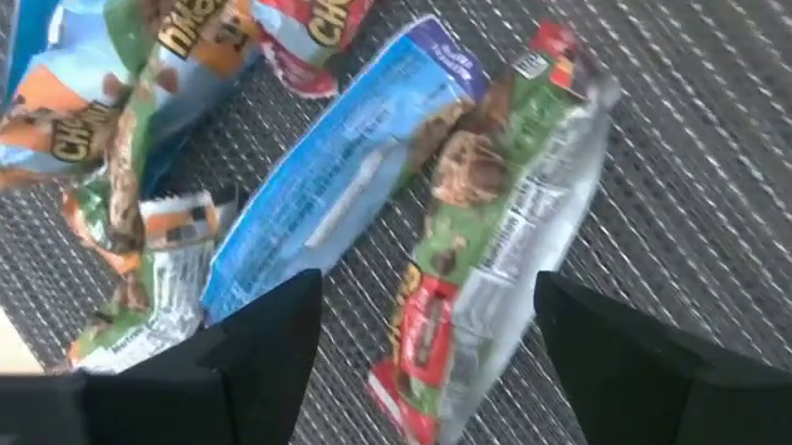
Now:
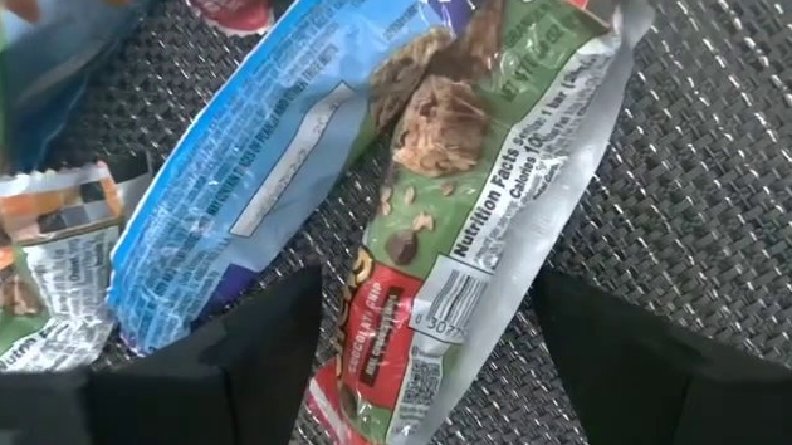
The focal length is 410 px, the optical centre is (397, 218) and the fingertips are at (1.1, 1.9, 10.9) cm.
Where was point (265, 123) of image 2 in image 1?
[335, 165]
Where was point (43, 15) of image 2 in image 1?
[179, 88]
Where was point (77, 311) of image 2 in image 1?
[179, 305]
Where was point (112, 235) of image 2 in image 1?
[209, 247]
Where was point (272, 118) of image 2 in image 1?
[340, 162]
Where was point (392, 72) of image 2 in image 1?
[428, 128]
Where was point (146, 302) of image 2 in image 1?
[236, 298]
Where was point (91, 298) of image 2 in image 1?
[190, 295]
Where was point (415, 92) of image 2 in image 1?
[446, 143]
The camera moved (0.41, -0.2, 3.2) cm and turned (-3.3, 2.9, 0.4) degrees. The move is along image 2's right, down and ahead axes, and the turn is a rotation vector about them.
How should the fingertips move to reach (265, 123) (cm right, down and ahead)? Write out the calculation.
Same point in image 1: (335, 165)
Lens distortion: small
With the camera's turn undone = (335, 165) rotated by (3.3, -2.9, -0.4) degrees = (312, 141)
Parallax in x = 312 - 265 = 47 px
Pixels from centre = 312 - 397 = -85 px
Depth = (focal length * move right - pixels from centre * move ahead) / parallax = (410 * 0.41 - (-85) * 3.2) / 47 = (168.1 - (-272)) / 47 = 440.1 / 47 = 9.4 cm
Right of the camera = (x - centre x) * depth / focal length = (265 - 397) * 9.4 / 410 = -3.0 cm
Down from the camera = (y - centre y) * depth / focal length = (123 - 218) * 9.4 / 410 = -2.2 cm
Offset = (right, down, depth) - fingertips = (-3.0, -2.2, 9.4) - (1.1, 1.9, 10.9) = (-4.1, -4.1, -1.5) cm
Would the fingertips close on that exact spot? no
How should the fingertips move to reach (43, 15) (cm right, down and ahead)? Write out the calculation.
Same point in image 1: (179, 88)
Lens distortion: small
With the camera's turn undone = (179, 88) rotated by (3.3, -2.9, -0.4) degrees = (146, 59)
Parallax in x = 146 - 43 = 103 px
Pixels from centre = 146 - 397 = -251 px
Depth = (focal length * move right - pixels from centre * move ahead) / parallax = (410 * 0.41 - (-251) * 3.2) / 103 = (168.1 - (-803.2)) / 103 = 971.3 / 103 = 9.4 cm
Right of the camera = (x - centre x) * depth / focal length = (43 - 397) * 9.4 / 410 = -8.1 cm
Down from the camera = (y - centre y) * depth / focal length = (15 - 218) * 9.4 / 410 = -4.7 cm
Offset = (right, down, depth) - fingertips = (-8.1, -4.7, 9.4) - (1.1, 1.9, 10.9) = (-9.2, -6.6, -1.5) cm
Would the fingertips close on that exact spot? no
